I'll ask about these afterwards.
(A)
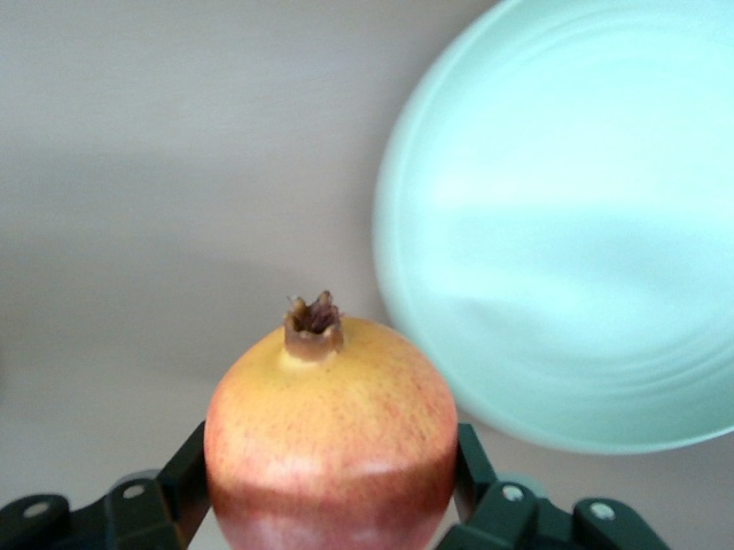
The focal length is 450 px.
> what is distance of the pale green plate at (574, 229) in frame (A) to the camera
0.221 metres
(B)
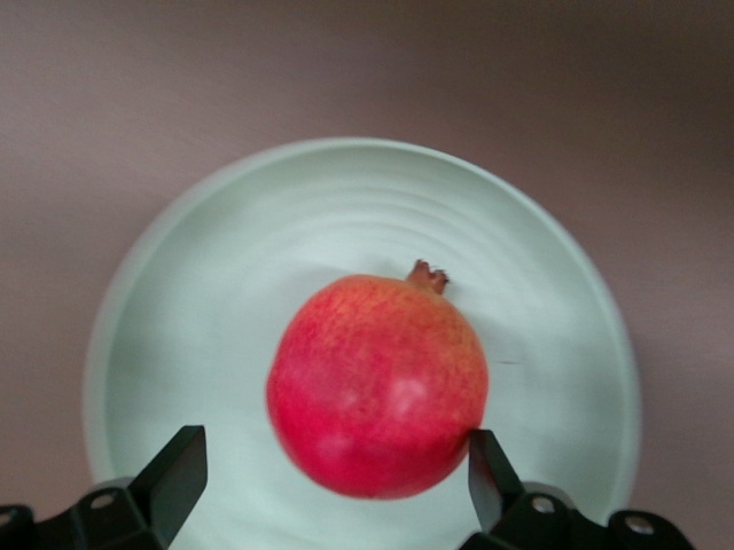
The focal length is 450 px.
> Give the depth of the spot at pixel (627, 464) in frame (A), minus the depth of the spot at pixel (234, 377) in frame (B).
0.041 metres
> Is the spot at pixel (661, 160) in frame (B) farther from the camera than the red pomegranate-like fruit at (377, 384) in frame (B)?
yes
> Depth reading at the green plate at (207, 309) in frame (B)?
0.206 metres
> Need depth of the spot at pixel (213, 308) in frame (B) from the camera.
0.206 metres
